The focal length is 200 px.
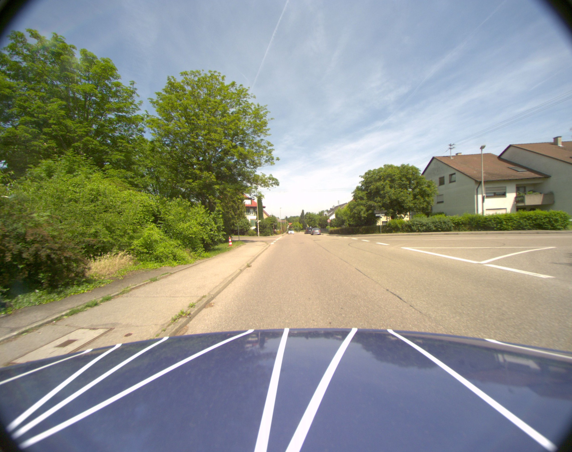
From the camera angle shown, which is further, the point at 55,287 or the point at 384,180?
the point at 384,180

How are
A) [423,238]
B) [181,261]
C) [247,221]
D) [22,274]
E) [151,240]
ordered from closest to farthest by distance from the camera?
[22,274], [151,240], [181,261], [423,238], [247,221]

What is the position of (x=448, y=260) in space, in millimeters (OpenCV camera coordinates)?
(6354, 1280, 7911)

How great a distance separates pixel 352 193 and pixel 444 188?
44.8 ft

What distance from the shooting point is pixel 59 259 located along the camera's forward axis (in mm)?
4033

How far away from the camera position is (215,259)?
9778mm

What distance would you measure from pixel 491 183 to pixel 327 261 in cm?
2971

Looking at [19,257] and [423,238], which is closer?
[19,257]

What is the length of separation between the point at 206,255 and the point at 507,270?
455 inches

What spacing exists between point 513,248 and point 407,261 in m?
6.19

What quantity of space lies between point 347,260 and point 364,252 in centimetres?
278

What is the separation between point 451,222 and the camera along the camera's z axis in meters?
21.1

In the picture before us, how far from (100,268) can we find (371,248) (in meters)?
12.4

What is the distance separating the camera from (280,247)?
49.4ft

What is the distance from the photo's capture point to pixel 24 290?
3983mm

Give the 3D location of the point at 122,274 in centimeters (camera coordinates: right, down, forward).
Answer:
(-506, 141, 618)

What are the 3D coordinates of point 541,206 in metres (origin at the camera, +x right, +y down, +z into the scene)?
(31.88, -2.79, 25.17)

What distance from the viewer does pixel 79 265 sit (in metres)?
4.48

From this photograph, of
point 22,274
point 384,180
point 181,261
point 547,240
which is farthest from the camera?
point 384,180

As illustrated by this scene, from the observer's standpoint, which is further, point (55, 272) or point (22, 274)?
point (55, 272)

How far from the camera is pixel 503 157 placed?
29.4 metres

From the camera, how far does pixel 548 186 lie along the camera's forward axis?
24.4 metres

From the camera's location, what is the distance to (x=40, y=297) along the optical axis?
3.85 m
